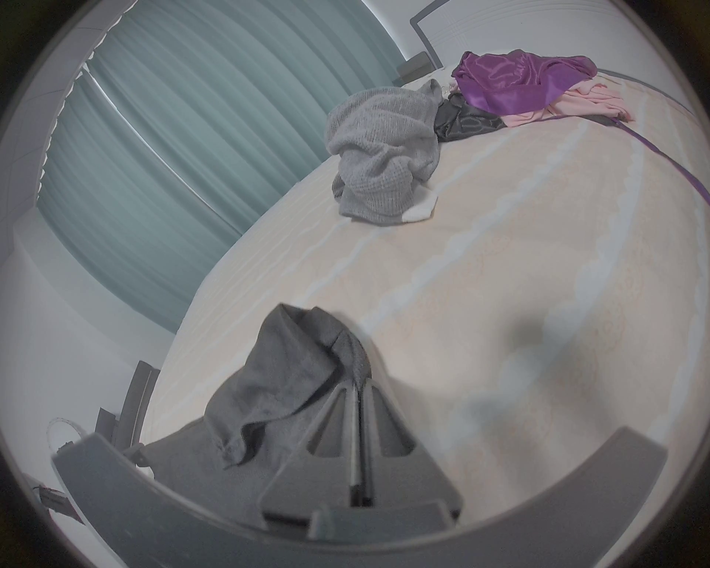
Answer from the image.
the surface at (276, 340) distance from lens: 11.0 cm.
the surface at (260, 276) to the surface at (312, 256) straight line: 13.8 cm.
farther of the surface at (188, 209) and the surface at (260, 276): The surface at (188, 209).
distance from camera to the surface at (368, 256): 16.5 cm.
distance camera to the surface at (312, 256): 22.9 cm.
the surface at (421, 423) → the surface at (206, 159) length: 157.5 cm.
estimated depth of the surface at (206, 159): 91.7 cm.
